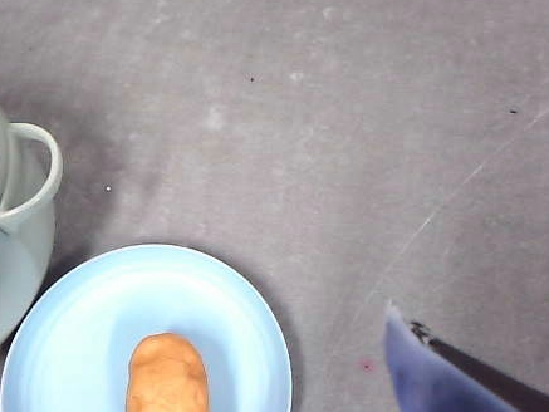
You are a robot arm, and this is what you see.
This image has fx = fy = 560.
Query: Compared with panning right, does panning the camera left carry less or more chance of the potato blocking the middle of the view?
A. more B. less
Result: A
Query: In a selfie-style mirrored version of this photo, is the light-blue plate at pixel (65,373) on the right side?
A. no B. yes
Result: B
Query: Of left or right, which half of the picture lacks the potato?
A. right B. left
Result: A
